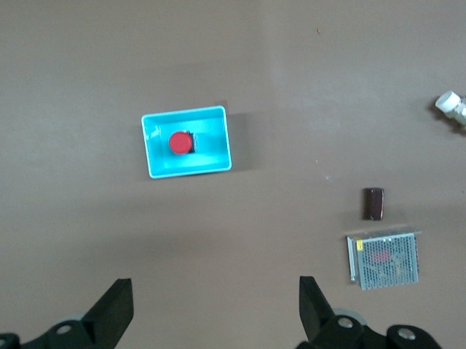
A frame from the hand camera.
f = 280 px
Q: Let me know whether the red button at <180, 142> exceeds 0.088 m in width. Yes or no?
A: No.
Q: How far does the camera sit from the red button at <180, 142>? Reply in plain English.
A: The red button at <180, 142> sits about 0.475 m away.
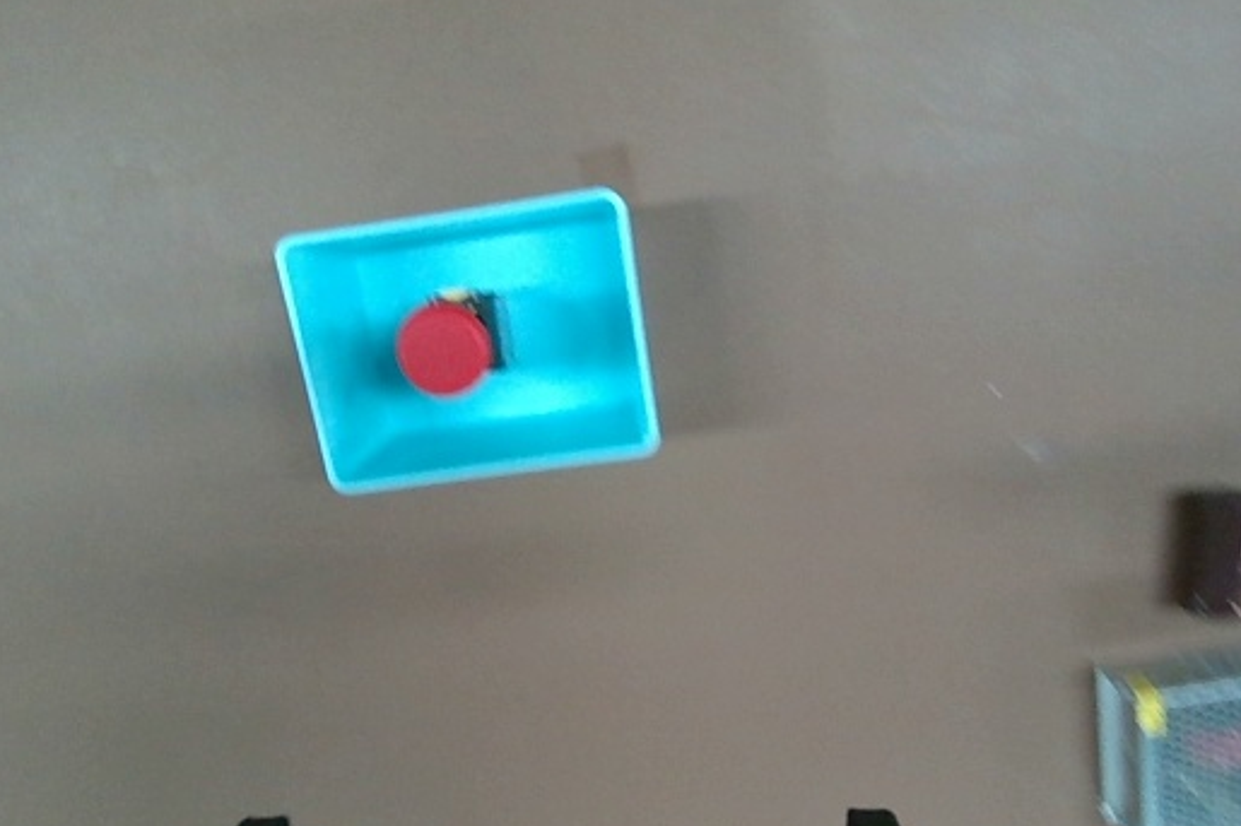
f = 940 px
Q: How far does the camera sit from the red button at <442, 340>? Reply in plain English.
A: The red button at <442, 340> sits about 0.376 m away.
